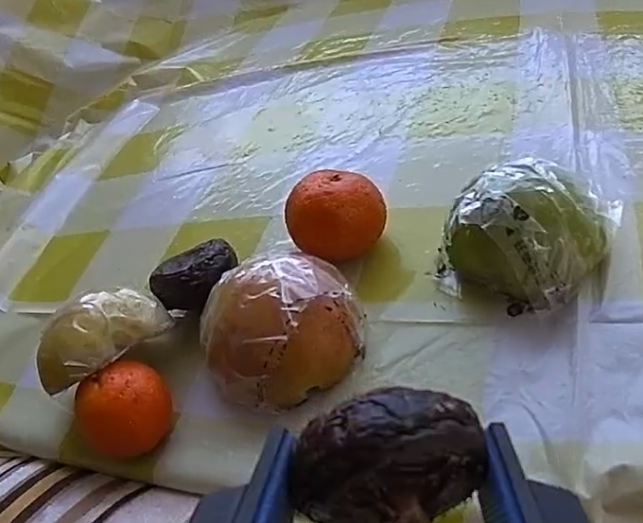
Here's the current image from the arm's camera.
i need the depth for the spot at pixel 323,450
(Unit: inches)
The spot at pixel 323,450 is at a depth of 4.1 inches.
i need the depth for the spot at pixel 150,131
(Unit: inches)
The spot at pixel 150,131 is at a depth of 16.7 inches.
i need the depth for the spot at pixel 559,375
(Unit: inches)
The spot at pixel 559,375 is at a depth of 6.9 inches.
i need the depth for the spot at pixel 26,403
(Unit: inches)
The spot at pixel 26,403 is at a depth of 10.0 inches.
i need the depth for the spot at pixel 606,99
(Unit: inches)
The spot at pixel 606,99 is at a depth of 10.8 inches.
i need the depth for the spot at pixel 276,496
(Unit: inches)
The spot at pixel 276,496 is at a depth of 3.8 inches.
